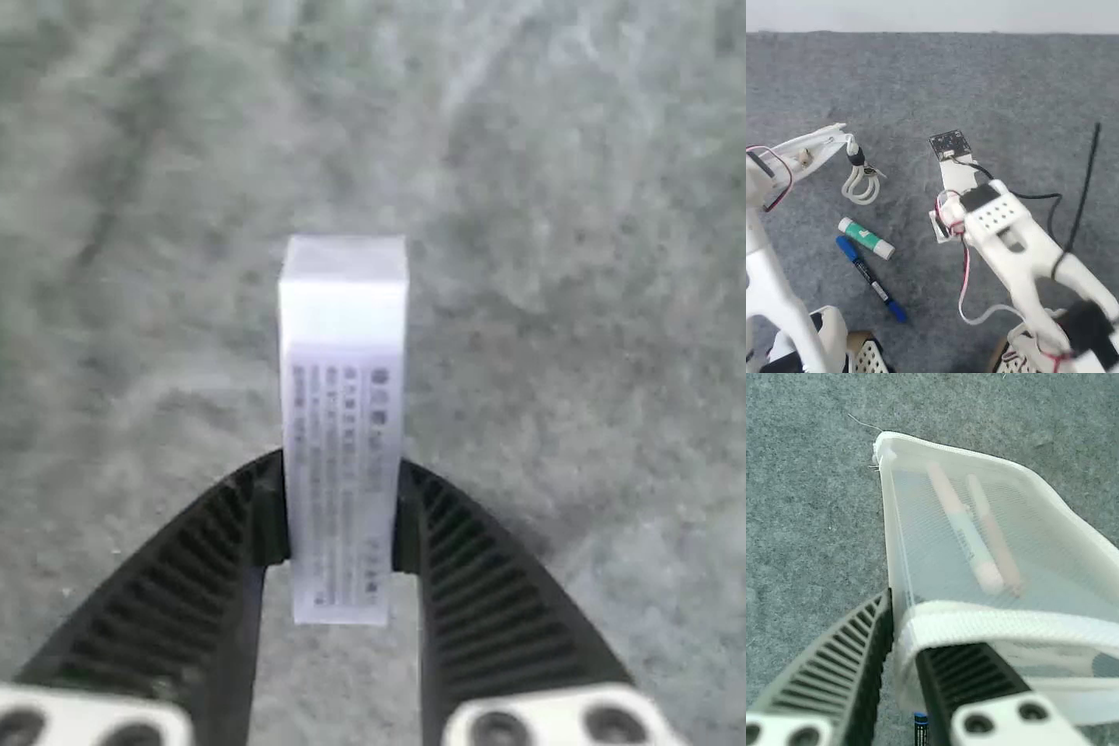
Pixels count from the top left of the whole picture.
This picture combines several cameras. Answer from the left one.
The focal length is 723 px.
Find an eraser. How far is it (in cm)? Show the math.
Position in the image: (343, 336)
Endpoints: (283, 429), (402, 431)
Size in pixels = √((402 − 283)² + (431 − 429)²) = 119 px
Real size ≈ 1.9 cm
Distance = focal length × real size / size in pixels = 723 × 1.9 / 119 = 11.5 cm
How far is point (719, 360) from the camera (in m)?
0.147
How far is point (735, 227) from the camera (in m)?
0.141
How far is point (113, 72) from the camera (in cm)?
14.2
